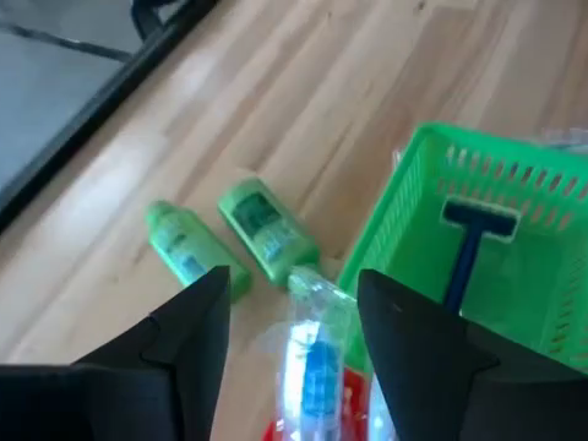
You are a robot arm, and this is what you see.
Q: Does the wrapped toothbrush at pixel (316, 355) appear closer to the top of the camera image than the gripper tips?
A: Nope.
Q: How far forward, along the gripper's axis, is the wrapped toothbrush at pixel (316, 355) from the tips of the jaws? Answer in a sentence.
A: The fingertips would come level with the wrapped toothbrush at pixel (316, 355) after a forward move of 23 mm.
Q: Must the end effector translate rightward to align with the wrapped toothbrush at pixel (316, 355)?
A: yep
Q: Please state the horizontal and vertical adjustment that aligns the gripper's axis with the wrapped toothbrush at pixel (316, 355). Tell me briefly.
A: Go 11 mm to the right and 39 mm down.
